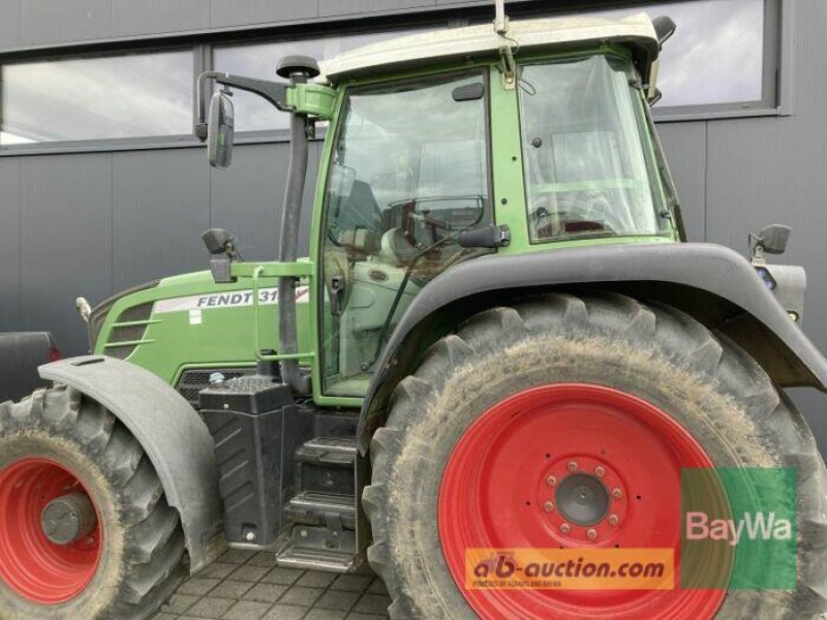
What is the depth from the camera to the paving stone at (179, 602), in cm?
270.1
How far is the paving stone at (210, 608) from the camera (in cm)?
266.4
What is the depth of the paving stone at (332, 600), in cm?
273.0
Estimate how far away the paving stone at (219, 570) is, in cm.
304.3
